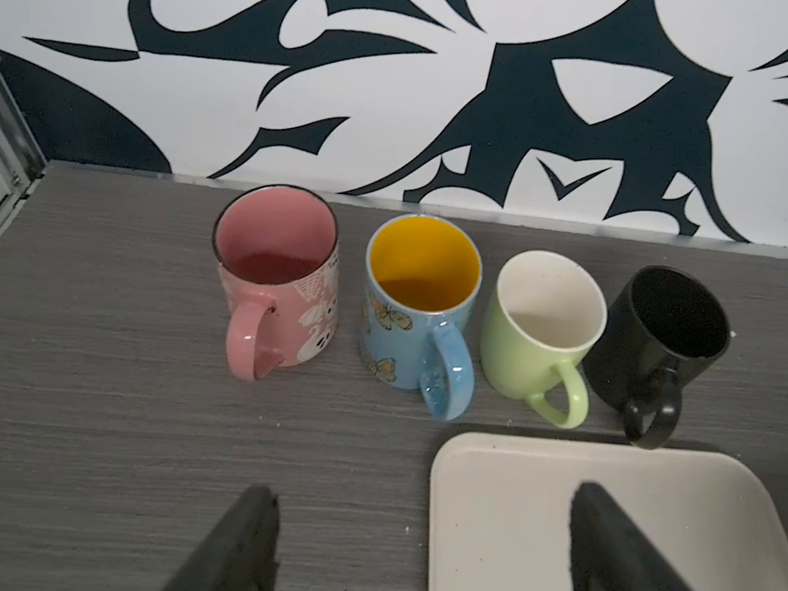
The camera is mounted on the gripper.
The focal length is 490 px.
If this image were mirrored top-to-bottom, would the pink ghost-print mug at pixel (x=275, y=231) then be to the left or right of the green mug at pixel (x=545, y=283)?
Left.
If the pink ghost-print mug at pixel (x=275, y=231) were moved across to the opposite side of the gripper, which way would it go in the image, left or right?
Right.
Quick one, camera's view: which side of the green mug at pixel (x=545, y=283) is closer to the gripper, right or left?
Left.
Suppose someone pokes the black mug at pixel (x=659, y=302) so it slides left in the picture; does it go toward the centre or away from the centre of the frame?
Toward the centre.
